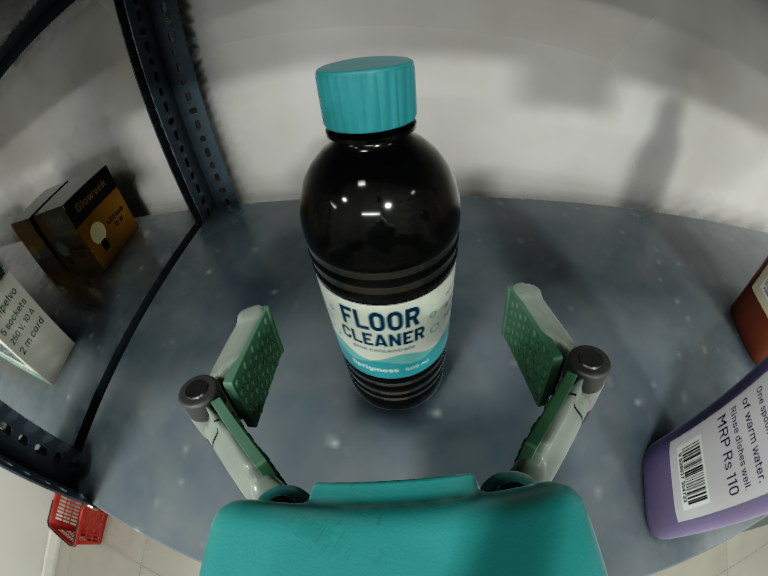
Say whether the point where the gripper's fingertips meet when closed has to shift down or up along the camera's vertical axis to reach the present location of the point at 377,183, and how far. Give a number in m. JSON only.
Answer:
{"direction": "up", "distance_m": 0.046}

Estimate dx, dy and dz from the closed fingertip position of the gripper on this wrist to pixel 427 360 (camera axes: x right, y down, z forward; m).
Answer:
(0.021, 0.026, 0.039)

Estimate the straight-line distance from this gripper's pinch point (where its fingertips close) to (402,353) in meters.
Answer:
0.031

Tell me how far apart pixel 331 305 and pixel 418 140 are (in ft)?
0.262

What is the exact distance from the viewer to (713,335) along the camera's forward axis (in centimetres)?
21.6

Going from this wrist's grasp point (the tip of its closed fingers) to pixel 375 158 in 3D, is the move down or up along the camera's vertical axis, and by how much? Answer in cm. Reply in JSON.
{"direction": "up", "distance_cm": 5.5}

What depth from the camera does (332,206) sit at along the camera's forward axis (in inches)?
4.21

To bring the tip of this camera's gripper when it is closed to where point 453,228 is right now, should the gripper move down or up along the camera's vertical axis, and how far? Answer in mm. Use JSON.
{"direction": "up", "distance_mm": 35}

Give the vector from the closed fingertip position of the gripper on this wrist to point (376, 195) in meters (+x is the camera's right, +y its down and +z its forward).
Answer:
(-0.005, -0.042, -0.033)

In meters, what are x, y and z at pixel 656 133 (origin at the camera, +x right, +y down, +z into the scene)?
(0.358, -0.203, 0.301)

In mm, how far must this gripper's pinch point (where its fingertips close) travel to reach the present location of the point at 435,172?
61

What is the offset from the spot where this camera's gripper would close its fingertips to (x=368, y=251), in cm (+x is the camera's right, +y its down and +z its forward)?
(-0.7, -2.5, -2.5)

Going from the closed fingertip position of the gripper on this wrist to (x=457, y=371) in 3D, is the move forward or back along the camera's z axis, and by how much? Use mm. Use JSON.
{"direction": "forward", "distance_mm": 99}

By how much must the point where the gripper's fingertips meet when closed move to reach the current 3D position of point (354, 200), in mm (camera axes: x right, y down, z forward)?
(-12, -41, -32)

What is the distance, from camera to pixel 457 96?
0.327 metres

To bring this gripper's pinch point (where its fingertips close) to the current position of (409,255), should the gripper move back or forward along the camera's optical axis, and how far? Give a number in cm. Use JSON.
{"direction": "back", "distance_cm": 2.2}

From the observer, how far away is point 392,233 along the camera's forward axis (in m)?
0.107

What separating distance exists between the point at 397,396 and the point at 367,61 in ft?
0.573

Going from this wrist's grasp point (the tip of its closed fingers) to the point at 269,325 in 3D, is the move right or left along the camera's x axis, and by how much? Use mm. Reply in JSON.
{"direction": "left", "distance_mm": 49}

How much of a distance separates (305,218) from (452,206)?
54 mm
